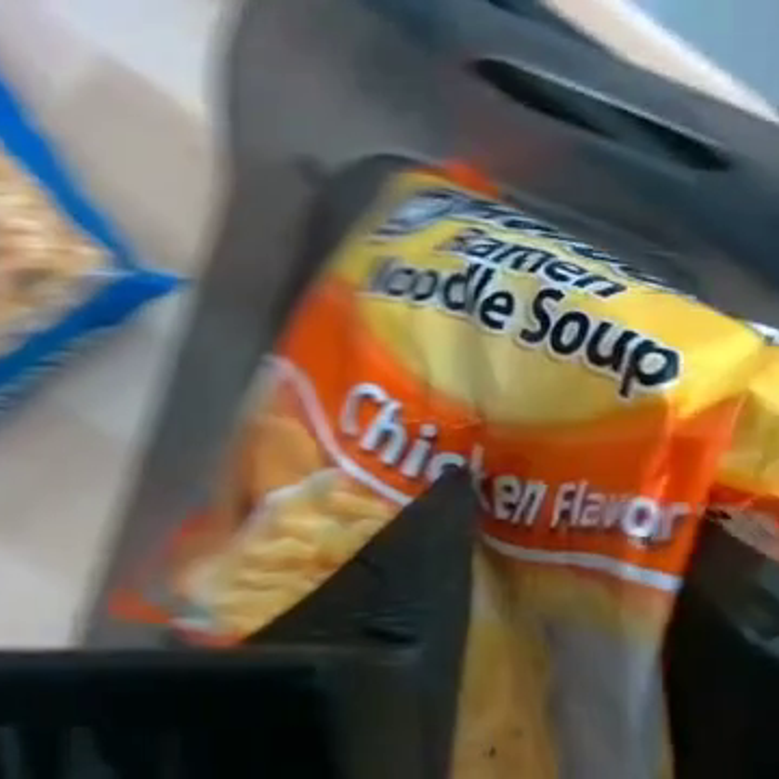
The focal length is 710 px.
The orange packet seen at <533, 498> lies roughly one inch from the fingertips.
